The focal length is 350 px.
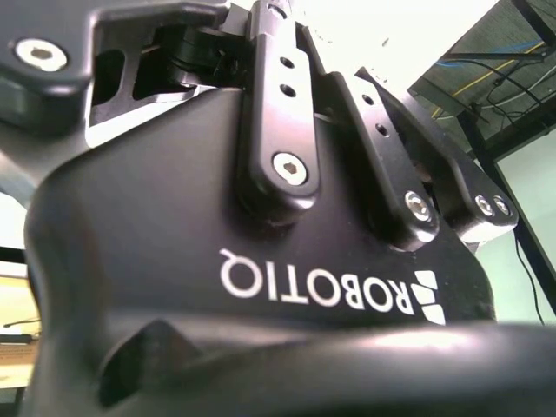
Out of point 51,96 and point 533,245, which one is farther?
point 533,245

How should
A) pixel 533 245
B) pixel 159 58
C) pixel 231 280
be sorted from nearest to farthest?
pixel 231 280 → pixel 159 58 → pixel 533 245

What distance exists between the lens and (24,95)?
0.208 feet

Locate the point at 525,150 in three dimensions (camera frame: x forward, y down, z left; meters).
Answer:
(1.220, -0.203, -0.893)

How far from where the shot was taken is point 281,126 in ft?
0.27

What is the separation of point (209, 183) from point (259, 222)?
0.043 ft

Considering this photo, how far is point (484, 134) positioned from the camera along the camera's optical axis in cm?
133.2

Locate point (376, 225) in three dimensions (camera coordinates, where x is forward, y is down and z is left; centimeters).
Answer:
(8.5, 0.4, -2.5)

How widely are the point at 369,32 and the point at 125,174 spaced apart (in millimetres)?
207

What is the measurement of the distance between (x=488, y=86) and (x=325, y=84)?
139.5 cm

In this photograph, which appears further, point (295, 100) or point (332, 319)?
point (295, 100)

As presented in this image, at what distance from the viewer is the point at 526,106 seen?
4.247 feet

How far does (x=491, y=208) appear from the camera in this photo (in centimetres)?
10.8

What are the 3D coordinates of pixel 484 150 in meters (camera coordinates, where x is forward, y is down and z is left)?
(1.266, -0.210, -0.773)

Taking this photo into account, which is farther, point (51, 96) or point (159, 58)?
point (159, 58)

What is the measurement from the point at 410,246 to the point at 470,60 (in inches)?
46.59

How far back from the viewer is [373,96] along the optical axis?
11.5 centimetres

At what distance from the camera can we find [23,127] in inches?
2.75

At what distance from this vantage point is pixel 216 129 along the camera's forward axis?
0.08m

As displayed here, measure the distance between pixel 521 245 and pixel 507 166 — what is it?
321 mm

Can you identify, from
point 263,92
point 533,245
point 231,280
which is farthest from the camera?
point 533,245

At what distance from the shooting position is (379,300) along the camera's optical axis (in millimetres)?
73
